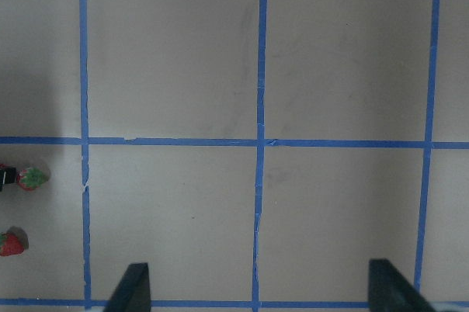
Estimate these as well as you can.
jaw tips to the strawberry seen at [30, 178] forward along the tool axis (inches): 12.3
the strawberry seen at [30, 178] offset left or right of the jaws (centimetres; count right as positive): -27.9
